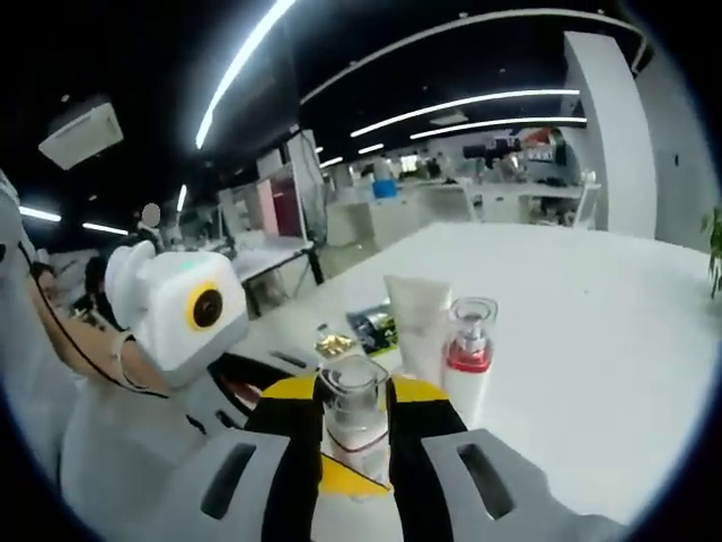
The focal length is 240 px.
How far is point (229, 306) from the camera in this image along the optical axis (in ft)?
0.412

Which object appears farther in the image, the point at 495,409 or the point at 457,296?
the point at 457,296

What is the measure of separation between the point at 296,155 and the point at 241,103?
3.948m

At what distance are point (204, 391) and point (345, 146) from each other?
5.667m

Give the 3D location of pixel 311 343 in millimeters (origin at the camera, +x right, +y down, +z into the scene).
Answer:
(-90, 141, 455)

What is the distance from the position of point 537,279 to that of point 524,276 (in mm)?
39

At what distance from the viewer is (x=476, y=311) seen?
6.49 inches

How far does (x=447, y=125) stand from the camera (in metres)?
4.255

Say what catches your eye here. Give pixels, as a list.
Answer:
- white table [587, 339]

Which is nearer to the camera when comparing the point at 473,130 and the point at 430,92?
the point at 430,92

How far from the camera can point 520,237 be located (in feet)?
2.419

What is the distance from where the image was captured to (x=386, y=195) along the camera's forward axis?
3096mm

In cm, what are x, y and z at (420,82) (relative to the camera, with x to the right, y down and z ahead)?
(107.4, -323.3, 303.4)

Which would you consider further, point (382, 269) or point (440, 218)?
point (440, 218)

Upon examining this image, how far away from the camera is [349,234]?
12.644 ft

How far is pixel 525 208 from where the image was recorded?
194.3 centimetres

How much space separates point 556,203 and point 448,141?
3136mm

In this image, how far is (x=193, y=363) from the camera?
104mm
